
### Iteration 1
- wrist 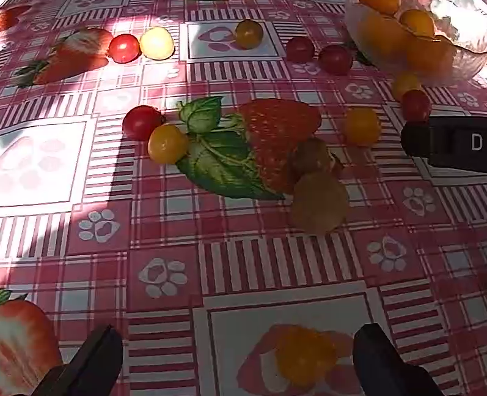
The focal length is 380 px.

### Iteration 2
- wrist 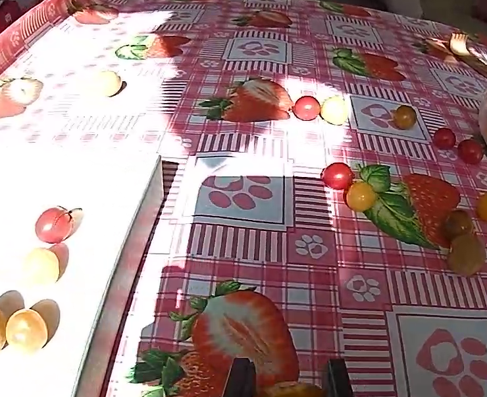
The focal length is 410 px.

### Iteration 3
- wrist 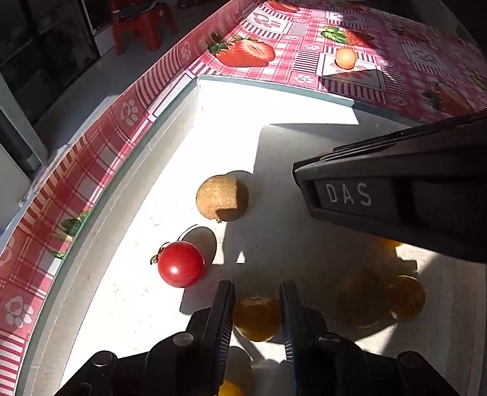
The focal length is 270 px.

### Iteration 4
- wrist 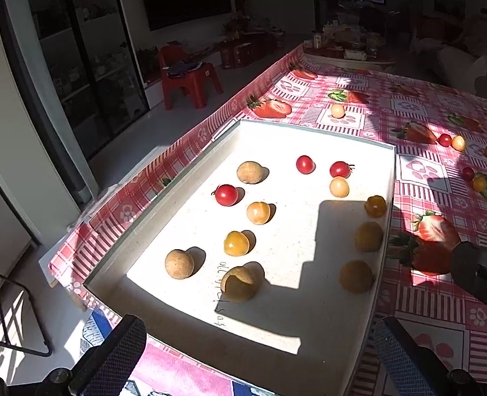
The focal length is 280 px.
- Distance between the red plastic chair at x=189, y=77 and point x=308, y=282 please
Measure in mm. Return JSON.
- {"answer_mm": 2083}
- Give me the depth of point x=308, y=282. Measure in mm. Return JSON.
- {"answer_mm": 203}
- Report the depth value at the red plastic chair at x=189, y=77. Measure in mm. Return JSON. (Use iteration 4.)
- {"answer_mm": 1969}
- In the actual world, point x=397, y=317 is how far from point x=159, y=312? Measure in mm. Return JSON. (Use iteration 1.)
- {"answer_mm": 95}
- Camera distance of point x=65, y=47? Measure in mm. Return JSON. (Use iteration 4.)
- {"answer_mm": 1281}
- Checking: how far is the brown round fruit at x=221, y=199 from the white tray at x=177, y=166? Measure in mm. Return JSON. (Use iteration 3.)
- {"answer_mm": 59}
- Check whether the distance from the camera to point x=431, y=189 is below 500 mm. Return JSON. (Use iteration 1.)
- {"answer": true}
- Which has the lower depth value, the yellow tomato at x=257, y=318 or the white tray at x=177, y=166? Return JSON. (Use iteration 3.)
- {"answer": "yellow tomato"}
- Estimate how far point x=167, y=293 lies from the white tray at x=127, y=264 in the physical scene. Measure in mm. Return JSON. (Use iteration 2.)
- {"answer_mm": 27}
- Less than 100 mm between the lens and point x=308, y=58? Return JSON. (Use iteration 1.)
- {"answer": false}
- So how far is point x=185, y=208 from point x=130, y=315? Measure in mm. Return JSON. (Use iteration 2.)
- {"answer_mm": 81}
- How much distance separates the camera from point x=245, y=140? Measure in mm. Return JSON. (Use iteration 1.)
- {"answer_mm": 198}
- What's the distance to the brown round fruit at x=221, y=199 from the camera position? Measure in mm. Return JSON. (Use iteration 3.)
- {"answer_mm": 135}
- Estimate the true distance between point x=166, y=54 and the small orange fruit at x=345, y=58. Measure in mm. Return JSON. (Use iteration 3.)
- {"answer_mm": 184}
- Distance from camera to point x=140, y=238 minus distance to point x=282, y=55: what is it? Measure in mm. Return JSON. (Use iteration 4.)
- {"answer_mm": -3121}
